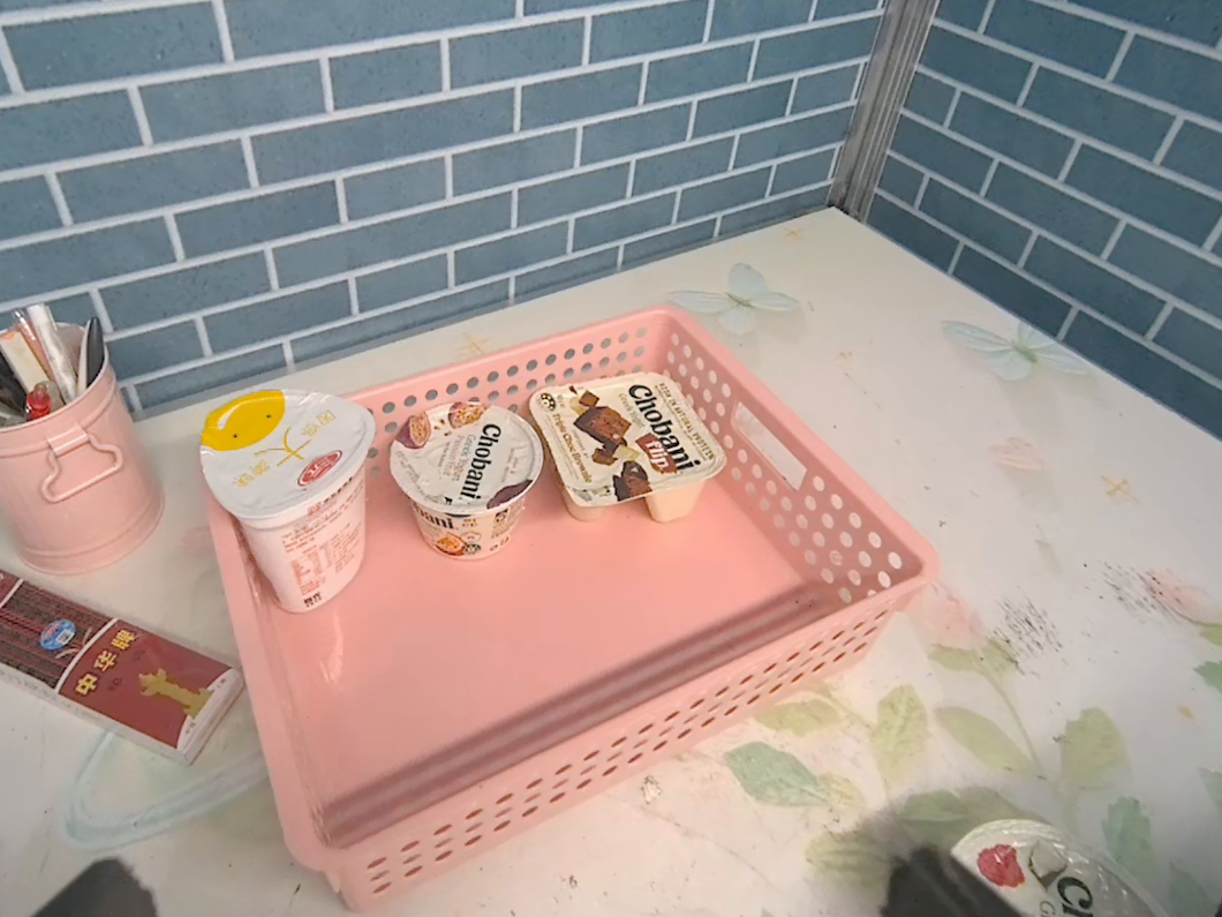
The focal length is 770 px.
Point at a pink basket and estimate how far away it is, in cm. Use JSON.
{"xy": [573, 764], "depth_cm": 35.1}
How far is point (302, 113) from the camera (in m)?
0.548
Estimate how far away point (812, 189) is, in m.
0.847
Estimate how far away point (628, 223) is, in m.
0.750
